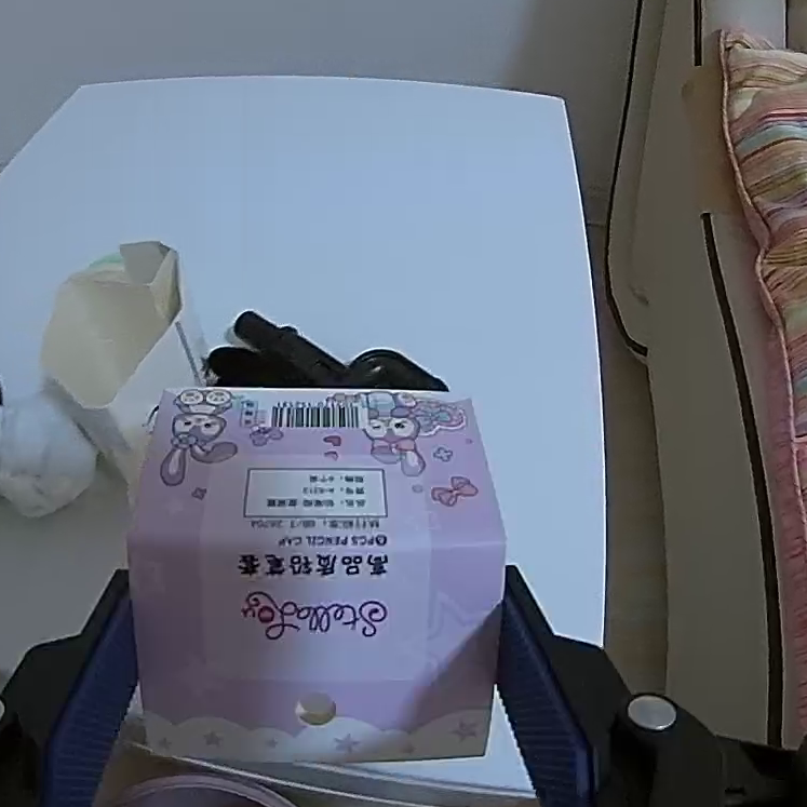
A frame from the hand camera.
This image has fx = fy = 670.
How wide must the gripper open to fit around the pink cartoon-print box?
6.2 cm

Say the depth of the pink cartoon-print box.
10.5 cm

